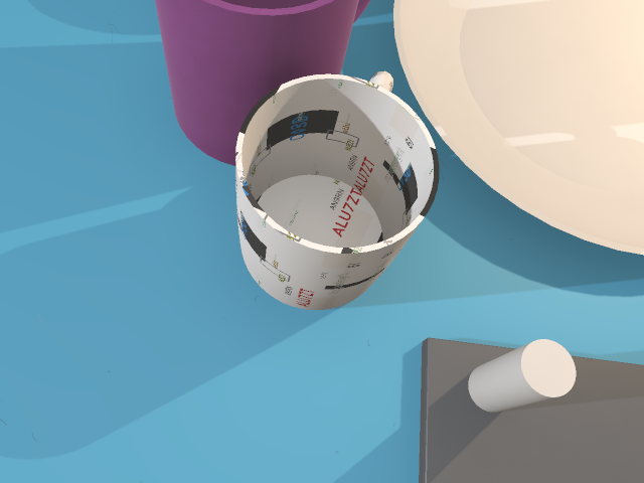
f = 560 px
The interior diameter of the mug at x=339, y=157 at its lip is 7 centimeters.
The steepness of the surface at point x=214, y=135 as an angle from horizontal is 90°.
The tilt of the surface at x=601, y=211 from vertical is 69°.
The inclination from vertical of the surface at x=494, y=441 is 90°.
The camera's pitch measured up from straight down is 24°.
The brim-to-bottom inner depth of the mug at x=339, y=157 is 8 centimeters.
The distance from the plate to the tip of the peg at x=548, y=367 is 5 centimeters.
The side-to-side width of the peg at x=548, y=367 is 2 centimeters.
